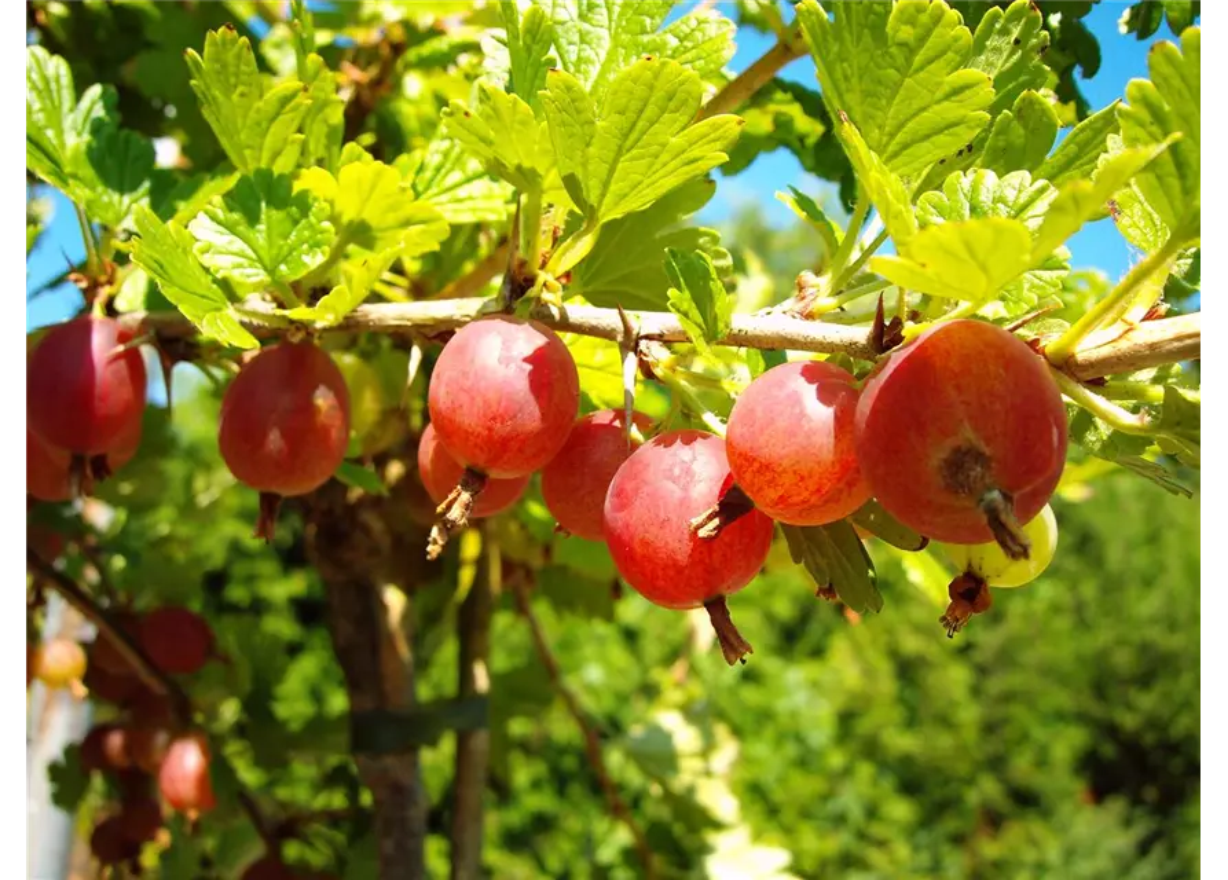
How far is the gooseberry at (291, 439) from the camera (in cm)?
13.6
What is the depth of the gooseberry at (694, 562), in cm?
10.6
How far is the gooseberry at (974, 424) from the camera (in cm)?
8.9
